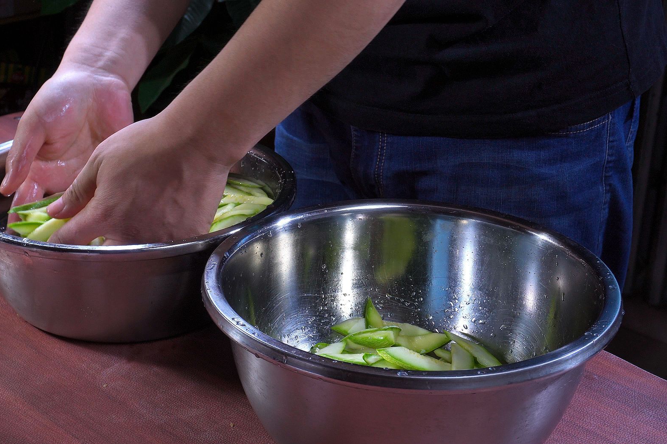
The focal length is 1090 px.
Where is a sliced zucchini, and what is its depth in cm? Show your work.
Position in the image: (411, 359)
Opposite edges: (377, 351), (450, 368)
Size in pixels = √((450 - 377)² + (368 - 351)²) = 75 px
Physical size ≈ 5.8 cm
Distance from the camera = focal length · physical size / size in pixels = 1090 · 5.8 / 75 = 84.3 cm
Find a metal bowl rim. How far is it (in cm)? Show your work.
Position in the image: (411, 376)
Opposite edges: (202, 291), (618, 321)
Size in pixels = √((618 - 202)² + (321 - 291)²) = 417 px
Physical size ≈ 28.8 cm
Distance from the camera = focal length · physical size / size in pixels = 1090 · 28.8 / 417 = 75.3 cm
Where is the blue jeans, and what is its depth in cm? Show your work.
Position in the image: (481, 173)
Opposite edges: (275, 148), (631, 190)
Size in pixels = √((631 - 275)² + (190 - 148)²) = 358 px
Physical size ≈ 33.7 cm
Distance from the camera = focal length · physical size / size in pixels = 1090 · 33.7 / 358 = 102.6 cm
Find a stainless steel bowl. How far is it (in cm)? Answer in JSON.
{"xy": [93, 270], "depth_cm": 88.6}
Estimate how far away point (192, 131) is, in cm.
85.9
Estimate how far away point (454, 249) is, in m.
0.944
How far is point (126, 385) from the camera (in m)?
0.901
